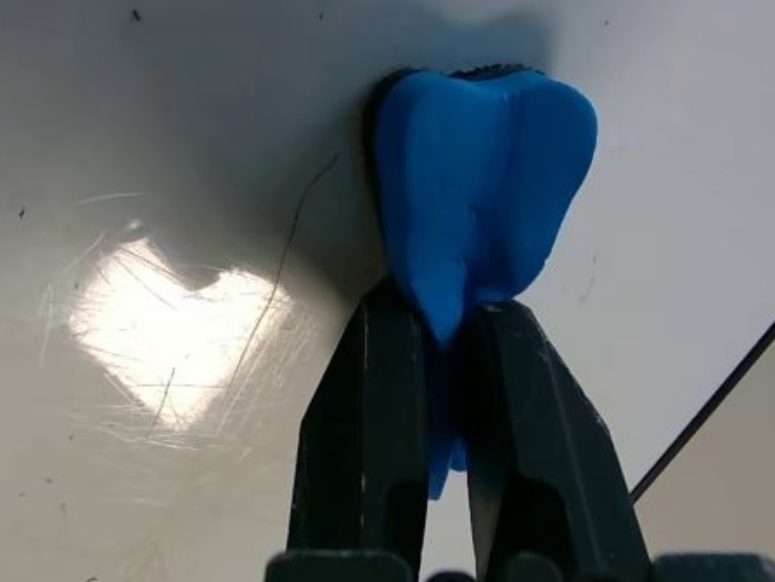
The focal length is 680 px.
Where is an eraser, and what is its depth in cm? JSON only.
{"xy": [480, 179], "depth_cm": 10.5}
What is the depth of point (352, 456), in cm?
8.8
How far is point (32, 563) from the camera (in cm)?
14.1
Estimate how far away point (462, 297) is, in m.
0.11
